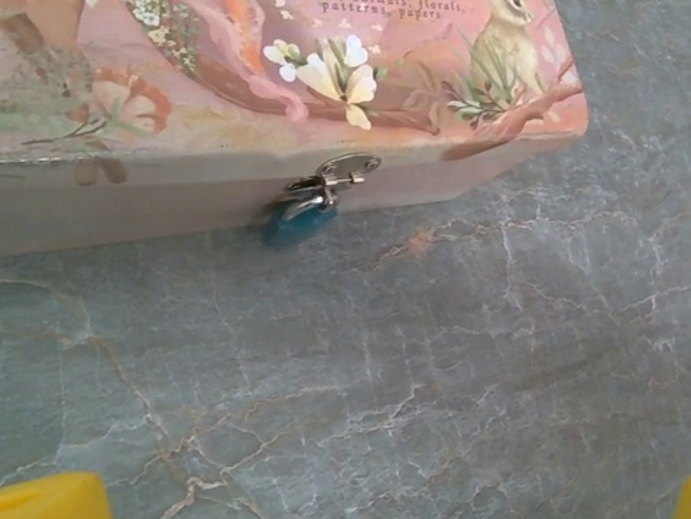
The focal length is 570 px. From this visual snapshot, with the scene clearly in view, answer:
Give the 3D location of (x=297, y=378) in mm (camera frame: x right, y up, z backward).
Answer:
(-20, -50, -237)

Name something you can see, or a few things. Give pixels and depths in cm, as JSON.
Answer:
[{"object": "metal clasp", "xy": [337, 172], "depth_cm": 18.4}, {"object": "pink tin", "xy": [217, 58], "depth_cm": 15.8}]

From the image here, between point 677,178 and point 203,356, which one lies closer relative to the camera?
point 203,356

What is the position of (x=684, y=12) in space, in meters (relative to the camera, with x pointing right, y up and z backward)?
(0.307, 0.224, -0.504)

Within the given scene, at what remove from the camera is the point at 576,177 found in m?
0.36

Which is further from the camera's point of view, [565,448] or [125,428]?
[565,448]

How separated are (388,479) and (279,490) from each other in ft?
0.17

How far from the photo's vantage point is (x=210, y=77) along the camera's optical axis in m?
0.16

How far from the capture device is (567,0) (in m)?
0.41

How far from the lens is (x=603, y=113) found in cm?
39.8

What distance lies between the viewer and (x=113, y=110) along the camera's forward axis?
14.1cm

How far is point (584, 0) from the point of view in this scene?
1.387 ft

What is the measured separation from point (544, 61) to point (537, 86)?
0.01 meters

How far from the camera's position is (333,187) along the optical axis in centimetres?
19.3

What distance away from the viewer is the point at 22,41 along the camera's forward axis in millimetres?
135

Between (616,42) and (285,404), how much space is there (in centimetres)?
38.0

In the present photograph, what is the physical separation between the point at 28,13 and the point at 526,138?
0.530 ft

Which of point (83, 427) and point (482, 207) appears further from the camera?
point (482, 207)
